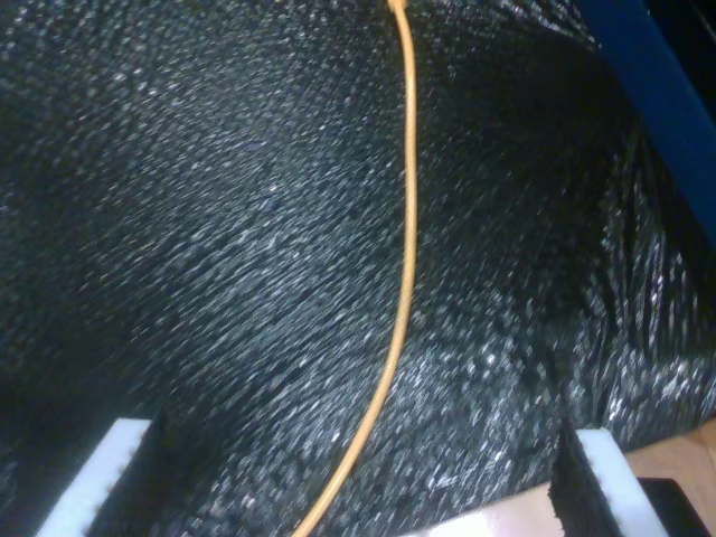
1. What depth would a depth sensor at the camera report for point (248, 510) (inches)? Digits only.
14.2
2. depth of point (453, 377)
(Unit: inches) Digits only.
15.3
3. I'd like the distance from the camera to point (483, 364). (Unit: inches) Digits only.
15.4
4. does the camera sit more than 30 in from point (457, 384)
No.
